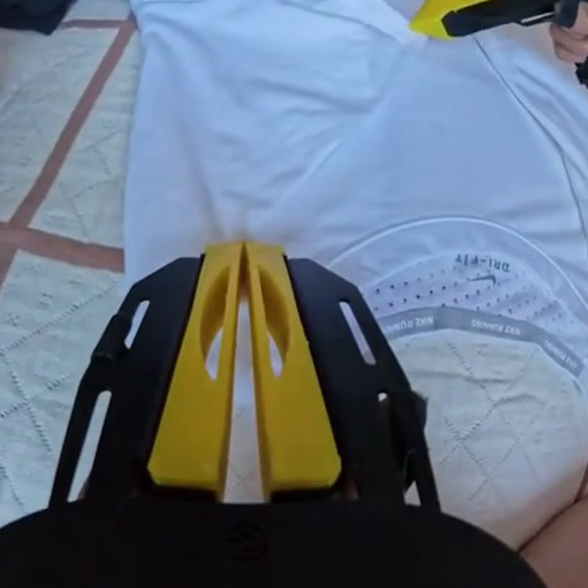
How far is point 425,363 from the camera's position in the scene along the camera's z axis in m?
0.193

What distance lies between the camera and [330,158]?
0.208 meters

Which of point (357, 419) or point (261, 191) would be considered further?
point (261, 191)

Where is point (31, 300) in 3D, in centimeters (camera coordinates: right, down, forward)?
(-12.9, 0.6, 15.8)

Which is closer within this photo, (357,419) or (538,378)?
(357,419)

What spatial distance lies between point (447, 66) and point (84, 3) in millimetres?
310

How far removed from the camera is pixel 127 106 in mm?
200

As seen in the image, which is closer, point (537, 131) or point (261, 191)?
point (261, 191)

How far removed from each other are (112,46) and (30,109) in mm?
78

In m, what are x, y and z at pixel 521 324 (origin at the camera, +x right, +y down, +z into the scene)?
(0.137, 0.021, 0.209)

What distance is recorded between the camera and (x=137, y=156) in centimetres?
19.1

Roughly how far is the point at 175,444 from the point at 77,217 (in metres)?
0.158

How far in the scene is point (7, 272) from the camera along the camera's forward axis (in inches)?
6.23

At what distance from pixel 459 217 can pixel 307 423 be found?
0.186m

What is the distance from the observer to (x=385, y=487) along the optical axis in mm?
64

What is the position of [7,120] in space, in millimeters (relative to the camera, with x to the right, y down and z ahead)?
(-184, -111, 181)

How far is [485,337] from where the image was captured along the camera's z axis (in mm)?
202

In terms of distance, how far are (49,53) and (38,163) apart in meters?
0.109

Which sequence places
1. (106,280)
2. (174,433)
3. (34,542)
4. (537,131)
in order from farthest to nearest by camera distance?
1. (537,131)
2. (106,280)
3. (174,433)
4. (34,542)

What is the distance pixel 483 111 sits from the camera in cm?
25.3

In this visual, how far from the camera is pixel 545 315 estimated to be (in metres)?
0.214

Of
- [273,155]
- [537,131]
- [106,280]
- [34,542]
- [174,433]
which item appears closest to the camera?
[34,542]

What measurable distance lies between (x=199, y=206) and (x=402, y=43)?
0.728 feet
